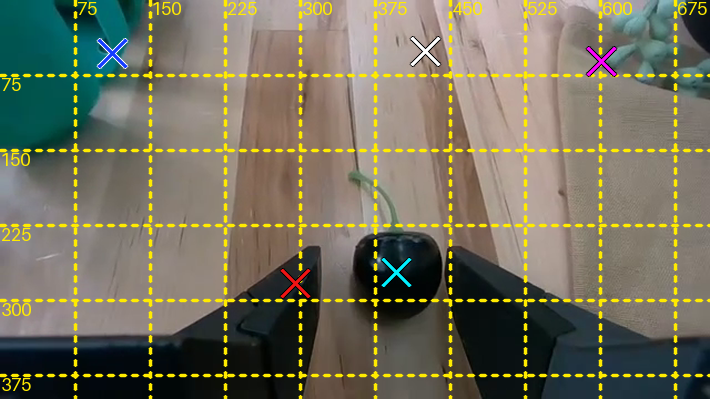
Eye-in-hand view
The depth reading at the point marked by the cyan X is ten centimetres.
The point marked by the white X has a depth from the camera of sixteen centimetres.
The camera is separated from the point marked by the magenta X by sixteen centimetres.
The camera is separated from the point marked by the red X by eight centimetres.
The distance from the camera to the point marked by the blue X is thirteen centimetres.
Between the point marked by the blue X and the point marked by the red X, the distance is twelve centimetres.
